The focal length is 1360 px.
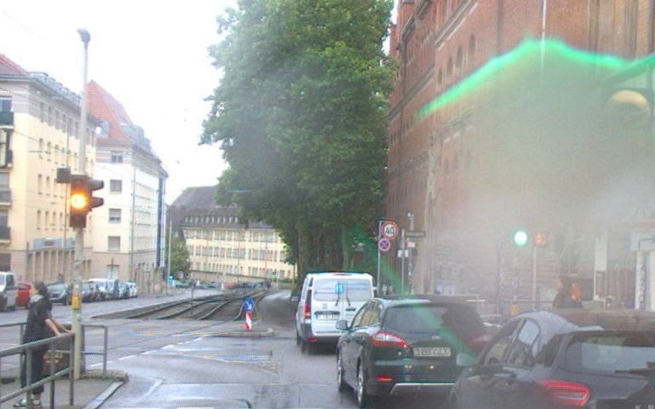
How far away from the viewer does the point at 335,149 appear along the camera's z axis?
71.6m

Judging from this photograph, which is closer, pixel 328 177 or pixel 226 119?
pixel 328 177

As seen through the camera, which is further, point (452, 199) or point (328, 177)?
point (328, 177)

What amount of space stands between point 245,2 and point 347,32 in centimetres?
608

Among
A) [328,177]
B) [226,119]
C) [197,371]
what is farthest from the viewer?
[226,119]

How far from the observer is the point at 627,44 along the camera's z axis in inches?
1017

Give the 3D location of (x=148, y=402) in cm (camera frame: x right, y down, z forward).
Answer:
(-247, 261, 1897)

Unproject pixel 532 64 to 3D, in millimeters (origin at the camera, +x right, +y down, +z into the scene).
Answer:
(7391, -4805, 49135)

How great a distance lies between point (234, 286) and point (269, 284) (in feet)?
3.54

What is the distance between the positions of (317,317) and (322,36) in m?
46.3

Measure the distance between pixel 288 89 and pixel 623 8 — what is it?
49.2m

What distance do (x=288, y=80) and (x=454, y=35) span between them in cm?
2098

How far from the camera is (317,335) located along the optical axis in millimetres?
31900

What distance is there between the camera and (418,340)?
1741 centimetres

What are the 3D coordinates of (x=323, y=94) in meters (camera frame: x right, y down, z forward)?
(-0.22, -5.81, 76.56)

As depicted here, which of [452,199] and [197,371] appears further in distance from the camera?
[452,199]

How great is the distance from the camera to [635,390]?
8.52 meters

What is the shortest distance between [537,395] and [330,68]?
65483 millimetres

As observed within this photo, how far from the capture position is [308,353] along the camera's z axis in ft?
105

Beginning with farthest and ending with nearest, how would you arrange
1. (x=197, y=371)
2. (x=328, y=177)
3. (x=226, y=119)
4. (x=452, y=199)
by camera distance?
(x=226, y=119) > (x=328, y=177) > (x=452, y=199) > (x=197, y=371)

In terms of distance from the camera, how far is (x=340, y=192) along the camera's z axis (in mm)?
72066

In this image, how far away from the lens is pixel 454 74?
5623 centimetres

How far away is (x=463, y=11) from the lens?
178 ft
